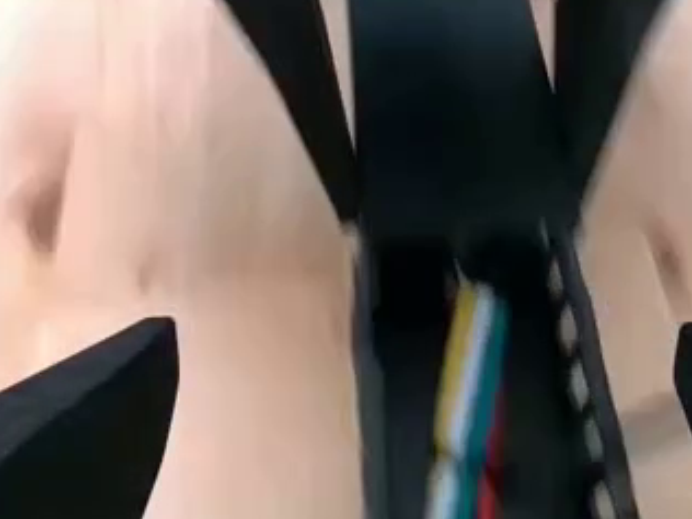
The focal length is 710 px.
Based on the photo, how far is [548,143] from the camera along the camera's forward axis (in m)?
0.17

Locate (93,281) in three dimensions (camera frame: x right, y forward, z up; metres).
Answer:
(-0.074, 0.212, -0.006)

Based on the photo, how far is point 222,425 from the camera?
0.618ft

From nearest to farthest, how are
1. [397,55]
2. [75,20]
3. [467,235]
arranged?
[467,235] < [397,55] < [75,20]

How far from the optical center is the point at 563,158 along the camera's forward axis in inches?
6.43

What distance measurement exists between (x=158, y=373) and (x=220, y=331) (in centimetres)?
10.5

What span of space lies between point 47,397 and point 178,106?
18.0cm

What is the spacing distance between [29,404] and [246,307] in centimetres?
12.8

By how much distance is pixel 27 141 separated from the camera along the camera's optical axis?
0.785 ft

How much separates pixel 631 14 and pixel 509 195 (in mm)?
46

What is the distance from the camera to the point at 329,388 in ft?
0.63

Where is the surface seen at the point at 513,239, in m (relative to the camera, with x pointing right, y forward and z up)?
(0.038, 0.158, 0.004)

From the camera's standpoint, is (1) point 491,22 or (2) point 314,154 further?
(1) point 491,22

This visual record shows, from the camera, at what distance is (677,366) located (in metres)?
0.11

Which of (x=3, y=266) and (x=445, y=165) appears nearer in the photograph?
(x=445, y=165)

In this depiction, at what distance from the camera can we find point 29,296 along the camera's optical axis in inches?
8.30

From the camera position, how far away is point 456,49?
180 millimetres
